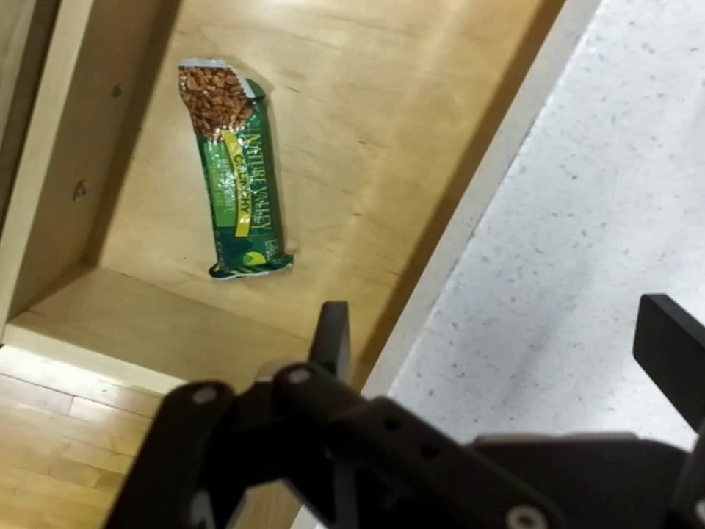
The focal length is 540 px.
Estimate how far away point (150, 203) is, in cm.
35.0
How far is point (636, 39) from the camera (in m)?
0.192
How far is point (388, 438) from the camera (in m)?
0.086
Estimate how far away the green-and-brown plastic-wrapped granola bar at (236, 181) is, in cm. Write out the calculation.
Physical size: about 13.2 cm
Edge pixels: (217, 60), (252, 275)
Apparent size = sqrt((252 - 217)^2 + (275 - 60)^2) = 218 px
Depth = focal length * physical size / apparent size = 540 * 13.2 / 218 = 32.7 cm
